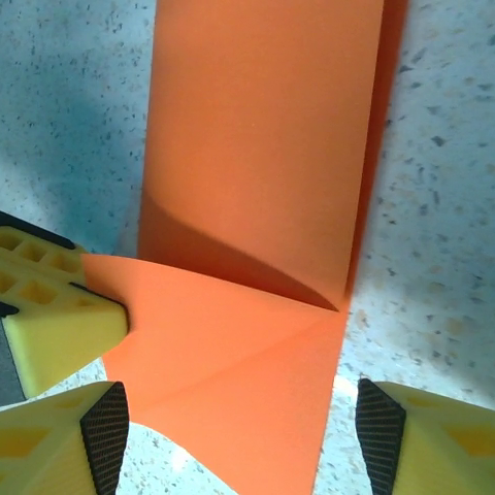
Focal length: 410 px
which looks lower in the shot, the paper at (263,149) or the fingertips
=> the fingertips
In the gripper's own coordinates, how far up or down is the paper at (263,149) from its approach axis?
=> up: 4.5 centimetres
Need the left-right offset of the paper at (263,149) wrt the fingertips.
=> right: 0.7 centimetres
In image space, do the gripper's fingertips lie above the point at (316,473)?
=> yes
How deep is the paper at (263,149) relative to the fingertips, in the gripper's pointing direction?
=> 6.0 centimetres
